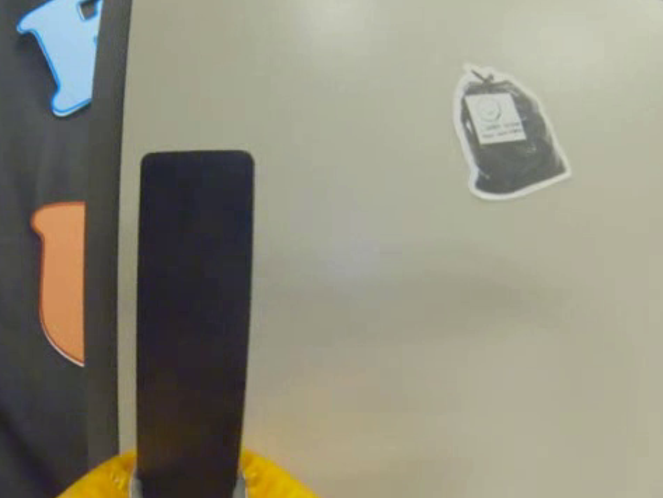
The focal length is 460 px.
- What distance separates the spot at [66, 334] from the camera? I need it in inches.
= 20.5
- What's the range from the camera to the spot at [334, 399]? I need it in inches.
= 5.6
- Find the distance between the spot at [334, 282] and the camera. I need it in inches.
= 5.7
- whats closer to the camera the spot at [39, 206] or the spot at [391, 493]
= spot at [391, 493]
- Tell me the distance between the camera and the spot at [478, 247]. I need it in inches.
= 6.0
- how far away is the spot at [296, 292] from the camera in this shot
I need it in inches.
= 5.6
